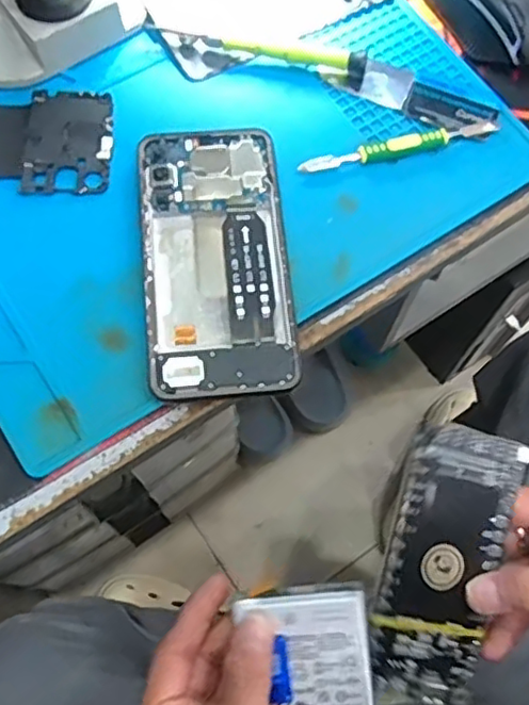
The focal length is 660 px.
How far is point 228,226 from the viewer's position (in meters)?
0.360

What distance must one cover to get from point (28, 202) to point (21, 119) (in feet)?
0.180

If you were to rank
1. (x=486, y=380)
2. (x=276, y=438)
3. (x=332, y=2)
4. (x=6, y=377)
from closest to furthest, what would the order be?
(x=6, y=377)
(x=332, y=2)
(x=486, y=380)
(x=276, y=438)

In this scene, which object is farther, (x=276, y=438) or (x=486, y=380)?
(x=276, y=438)

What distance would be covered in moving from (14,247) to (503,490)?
0.291 m

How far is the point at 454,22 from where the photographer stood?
16.46 inches

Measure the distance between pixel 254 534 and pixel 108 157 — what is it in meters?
0.730

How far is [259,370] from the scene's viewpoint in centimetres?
33.0

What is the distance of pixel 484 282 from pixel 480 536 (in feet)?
1.528

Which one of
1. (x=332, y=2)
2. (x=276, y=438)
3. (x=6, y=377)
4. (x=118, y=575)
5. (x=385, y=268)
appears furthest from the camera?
(x=276, y=438)

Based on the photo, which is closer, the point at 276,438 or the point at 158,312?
the point at 158,312

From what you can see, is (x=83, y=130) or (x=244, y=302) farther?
(x=83, y=130)

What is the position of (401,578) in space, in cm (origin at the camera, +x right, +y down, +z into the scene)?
(7.0, 11.5, 32.4)

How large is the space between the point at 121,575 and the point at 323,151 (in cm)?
74.4

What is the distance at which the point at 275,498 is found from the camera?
3.319ft

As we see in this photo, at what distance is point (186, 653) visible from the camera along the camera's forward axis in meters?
0.309

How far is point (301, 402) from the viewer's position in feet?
3.423

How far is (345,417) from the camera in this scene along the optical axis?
3.495ft

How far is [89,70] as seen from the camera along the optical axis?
1.336 ft

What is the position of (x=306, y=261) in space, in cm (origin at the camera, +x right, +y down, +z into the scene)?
(2.3, -4.9, 35.8)

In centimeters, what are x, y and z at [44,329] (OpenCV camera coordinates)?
(-11.5, -1.2, 34.5)

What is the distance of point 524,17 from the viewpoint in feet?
1.298

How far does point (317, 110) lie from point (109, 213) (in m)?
0.138
